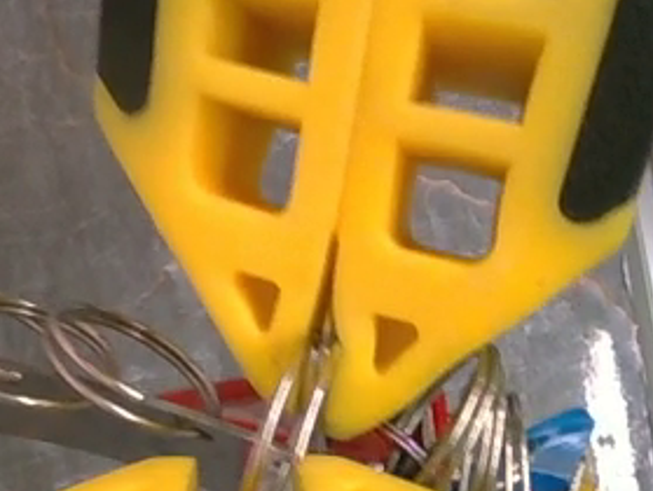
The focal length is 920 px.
As far as I can tell, point (x=38, y=111) is thirty-one centimetres from the camera.
The distance between the camera and point (x=356, y=176) comes out to eight centimetres.
Looking through the camera, point (x=249, y=356) is about nine centimetres away.
From the lens, point (x=600, y=122) is about eight centimetres away.
Of point (x=328, y=464) and point (x=544, y=384), the camera is closer to point (x=328, y=464).
